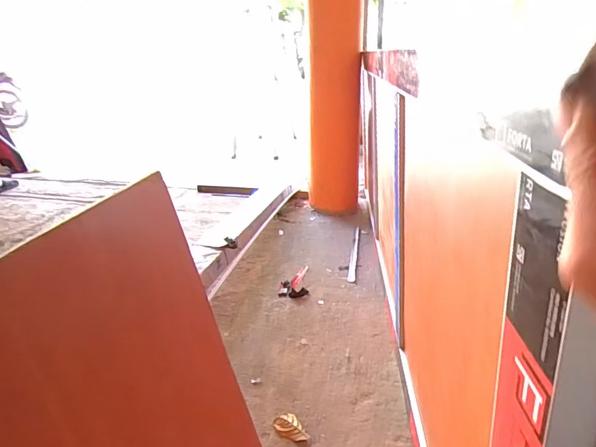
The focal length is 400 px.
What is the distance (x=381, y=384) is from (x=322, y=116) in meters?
1.25

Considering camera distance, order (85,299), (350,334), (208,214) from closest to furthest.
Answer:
1. (85,299)
2. (350,334)
3. (208,214)

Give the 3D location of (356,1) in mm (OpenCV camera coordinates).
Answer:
(242, -911, 1661)

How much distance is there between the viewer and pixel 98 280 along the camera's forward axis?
1.220 feet

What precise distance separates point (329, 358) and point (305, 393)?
0.438 ft

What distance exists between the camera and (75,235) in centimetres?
35.8

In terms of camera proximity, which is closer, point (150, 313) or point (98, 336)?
point (98, 336)

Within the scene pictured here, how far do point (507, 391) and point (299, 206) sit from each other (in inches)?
71.18

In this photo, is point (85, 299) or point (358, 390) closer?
point (85, 299)

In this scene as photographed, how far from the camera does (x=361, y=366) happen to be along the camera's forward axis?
1.08 metres

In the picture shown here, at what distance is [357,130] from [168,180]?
1.46 metres

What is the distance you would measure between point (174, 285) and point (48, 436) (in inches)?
8.03

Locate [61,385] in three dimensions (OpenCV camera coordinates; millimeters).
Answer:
(-187, 128, 316)

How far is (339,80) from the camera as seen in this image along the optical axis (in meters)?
1.80

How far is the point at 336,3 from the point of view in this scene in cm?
166.2

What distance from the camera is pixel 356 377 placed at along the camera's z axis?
3.449ft

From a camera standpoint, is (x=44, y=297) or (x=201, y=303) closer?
(x=44, y=297)

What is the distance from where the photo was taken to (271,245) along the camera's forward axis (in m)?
1.72

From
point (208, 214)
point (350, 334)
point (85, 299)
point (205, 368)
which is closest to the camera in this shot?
point (85, 299)

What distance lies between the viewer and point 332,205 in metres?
2.03

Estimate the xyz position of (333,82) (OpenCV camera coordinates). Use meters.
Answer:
(0.157, -0.631, 1.807)

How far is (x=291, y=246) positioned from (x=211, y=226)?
405 mm

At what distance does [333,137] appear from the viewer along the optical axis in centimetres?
193.4
